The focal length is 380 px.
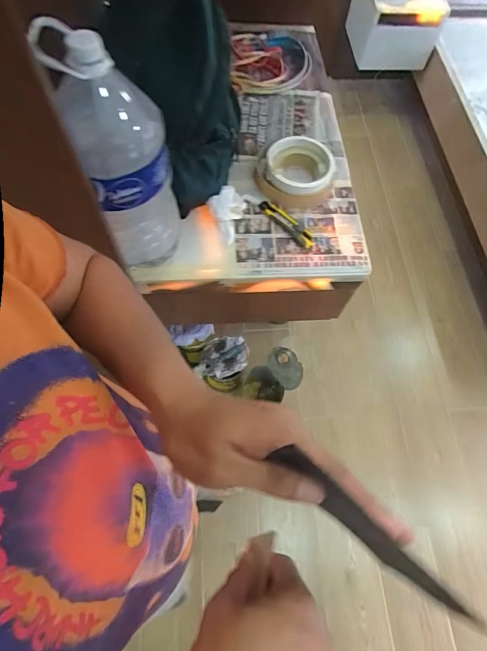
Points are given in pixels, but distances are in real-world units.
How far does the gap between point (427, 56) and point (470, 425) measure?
1844 mm

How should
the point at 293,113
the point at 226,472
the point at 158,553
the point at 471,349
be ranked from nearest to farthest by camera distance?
the point at 226,472
the point at 158,553
the point at 293,113
the point at 471,349

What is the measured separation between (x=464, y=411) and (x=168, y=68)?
1.60 metres

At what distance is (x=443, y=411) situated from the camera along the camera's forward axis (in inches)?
62.10

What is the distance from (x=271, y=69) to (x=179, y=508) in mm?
1195

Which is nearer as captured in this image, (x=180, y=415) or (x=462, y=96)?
(x=180, y=415)

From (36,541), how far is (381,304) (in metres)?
1.81

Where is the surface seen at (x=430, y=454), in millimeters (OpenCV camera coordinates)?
(761, 522, 1528)

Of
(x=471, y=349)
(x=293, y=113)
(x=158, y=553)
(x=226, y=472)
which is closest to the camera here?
(x=226, y=472)

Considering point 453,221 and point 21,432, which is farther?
point 453,221

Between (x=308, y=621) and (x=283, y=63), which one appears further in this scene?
(x=283, y=63)

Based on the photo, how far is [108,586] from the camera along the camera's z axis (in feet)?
1.02

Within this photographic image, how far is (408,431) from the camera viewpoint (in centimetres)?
158.3

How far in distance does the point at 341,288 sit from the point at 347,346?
87.3cm

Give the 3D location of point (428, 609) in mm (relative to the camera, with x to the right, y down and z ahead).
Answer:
(653, 1001, 1328)

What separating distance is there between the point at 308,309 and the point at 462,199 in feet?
4.46

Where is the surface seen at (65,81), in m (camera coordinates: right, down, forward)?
(-0.231, -0.317, 0.490)

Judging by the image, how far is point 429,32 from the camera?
182.9cm

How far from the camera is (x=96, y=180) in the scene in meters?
0.56

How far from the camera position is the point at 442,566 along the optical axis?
1380mm

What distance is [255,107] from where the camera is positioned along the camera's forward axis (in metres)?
1.04

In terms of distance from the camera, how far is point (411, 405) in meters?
1.61

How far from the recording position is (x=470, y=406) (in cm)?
156.4
